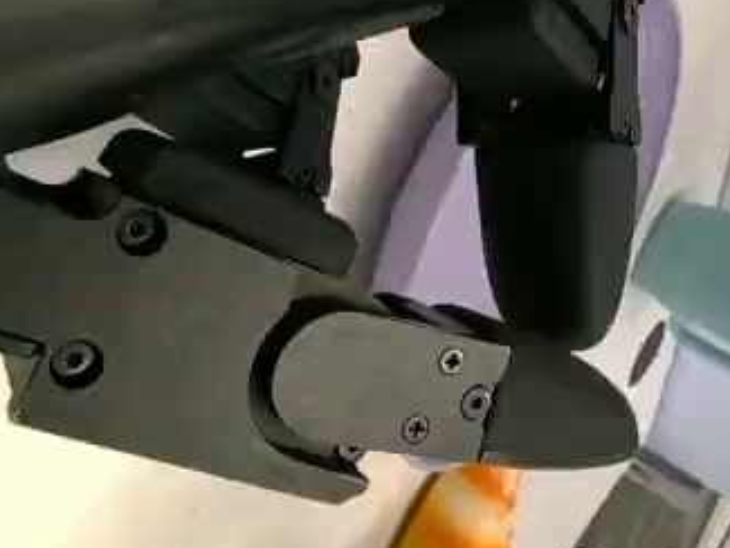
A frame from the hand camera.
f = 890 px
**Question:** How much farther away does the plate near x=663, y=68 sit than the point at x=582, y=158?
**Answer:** Around 22.8 cm.

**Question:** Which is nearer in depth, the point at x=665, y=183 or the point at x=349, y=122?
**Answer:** The point at x=349, y=122.

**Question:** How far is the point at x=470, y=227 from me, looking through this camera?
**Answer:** Around 33.0 cm.

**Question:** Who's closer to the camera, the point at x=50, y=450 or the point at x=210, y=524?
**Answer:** The point at x=50, y=450.

